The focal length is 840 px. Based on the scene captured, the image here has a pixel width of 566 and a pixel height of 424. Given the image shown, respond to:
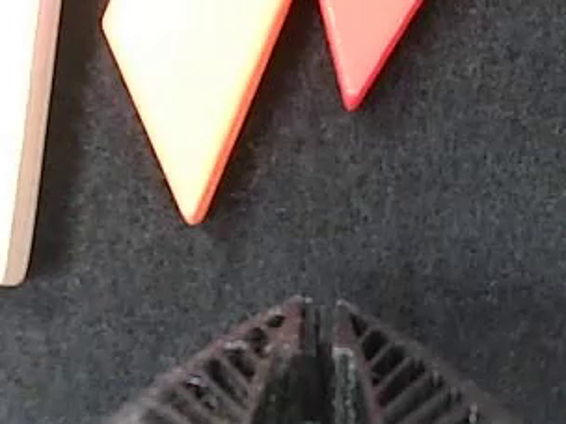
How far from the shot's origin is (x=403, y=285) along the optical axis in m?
0.134

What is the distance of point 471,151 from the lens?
134 mm

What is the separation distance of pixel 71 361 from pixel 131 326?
11mm

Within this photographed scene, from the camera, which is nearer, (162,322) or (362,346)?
(362,346)

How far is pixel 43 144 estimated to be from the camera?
0.140m

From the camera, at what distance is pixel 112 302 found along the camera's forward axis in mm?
137

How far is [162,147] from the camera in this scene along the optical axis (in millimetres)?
131

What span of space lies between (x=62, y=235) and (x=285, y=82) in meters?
0.043

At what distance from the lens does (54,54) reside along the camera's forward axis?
14.0 centimetres

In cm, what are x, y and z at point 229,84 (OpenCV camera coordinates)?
(-0.8, -1.9, 12.7)

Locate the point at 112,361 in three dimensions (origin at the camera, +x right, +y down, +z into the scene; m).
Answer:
(-0.027, 0.024, 0.137)

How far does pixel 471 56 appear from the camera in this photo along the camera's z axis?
0.135 meters

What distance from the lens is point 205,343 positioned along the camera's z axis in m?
0.136

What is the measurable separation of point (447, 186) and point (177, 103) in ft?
0.145

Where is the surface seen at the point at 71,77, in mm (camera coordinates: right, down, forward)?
(-34, -22, 140)

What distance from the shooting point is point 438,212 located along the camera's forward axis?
0.440ft

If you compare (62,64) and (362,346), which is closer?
(362,346)

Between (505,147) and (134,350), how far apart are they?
6.7cm

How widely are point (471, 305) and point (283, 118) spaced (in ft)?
0.140

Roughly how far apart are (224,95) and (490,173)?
0.145 feet
